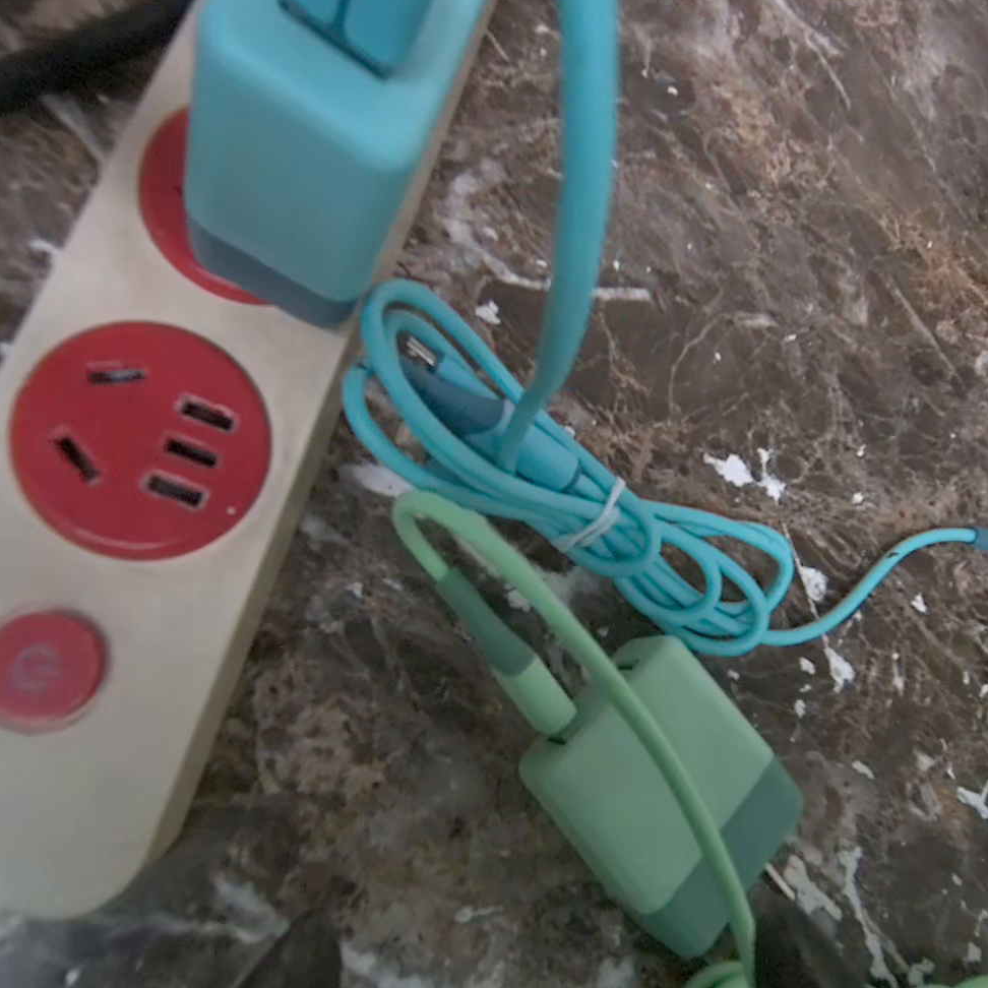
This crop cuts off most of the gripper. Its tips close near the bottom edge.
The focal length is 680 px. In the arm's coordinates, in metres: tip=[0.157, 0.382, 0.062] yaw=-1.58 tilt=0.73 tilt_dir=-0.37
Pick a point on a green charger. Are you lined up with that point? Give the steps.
Green charger: at (651, 794)
Going straight down, the gripper lands at: (475, 864)
Gap right in the image ≈ 0.028 m
Gap up in the image ≈ 0.015 m
Image right, in the arm's axes = (cos(yaw), sin(yaw)) = (cos(-1.58), sin(-1.58)) = (-0.009, -1.000)
Image up, in the arm's axes = (-sin(yaw), cos(yaw)) = (1.000, -0.009)
Move = gap right · image right + gap up · image up = 0.028 · (-0.009, -1.000) + 0.015 · (1.000, -0.009) = (0.015, -0.028) m
New position = tip + move = (0.157, 0.382) + (0.015, -0.028) = (0.172, 0.354) m
Distance to move = √(0.015² + (-0.028)²) = 0.032 m
Lined up (within 0.02 m)? 0.032 ≥ 0.02, so no
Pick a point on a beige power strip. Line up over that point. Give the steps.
Beige power strip: at (49, 601)
Going straight down, the gripper lands at: (475, 864)
Gap right in the image ≈ -0.072 m
Gap up in the image ≈ 0.043 m
Image right, in the arm's axes = (cos(yaw), sin(yaw)) = (cos(-1.58), sin(-1.58)) = (-0.009, -1.000)
Image up, in the arm's axes = (-sin(yaw), cos(yaw)) = (1.000, -0.009)
Move = gap right · image right + gap up · image up = -0.072 · (-0.009, -1.000) + 0.043 · (1.000, -0.009) = (0.044, 0.072) m
New position = tip + move = (0.157, 0.382) + (0.044, 0.072) = (0.201, 0.454) m
Distance to move = √(0.044² + 0.072²) = 0.084 m
Lined up before moving (within 0.02 m)? 0.084 ≥ 0.02, so no
